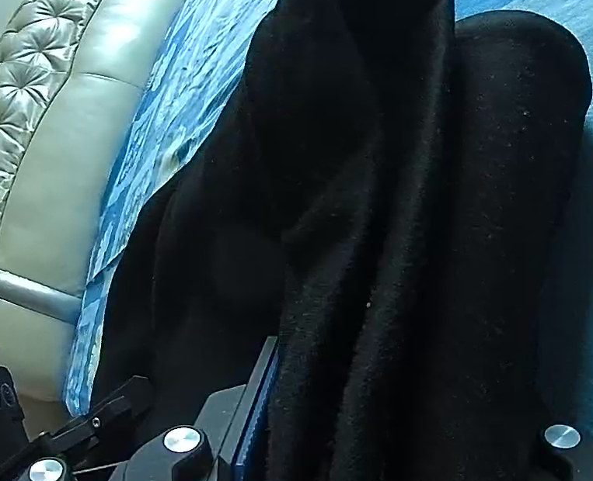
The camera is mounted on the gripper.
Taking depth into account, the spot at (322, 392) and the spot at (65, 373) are 112 cm apart.
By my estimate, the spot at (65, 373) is 102 cm from the camera.
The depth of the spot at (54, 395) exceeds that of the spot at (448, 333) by 93 cm.
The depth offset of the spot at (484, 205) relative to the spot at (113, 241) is -78 cm.
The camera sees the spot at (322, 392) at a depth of 9 cm.
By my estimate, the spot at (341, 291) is 9 cm from the camera.
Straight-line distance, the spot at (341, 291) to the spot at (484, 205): 3 cm.
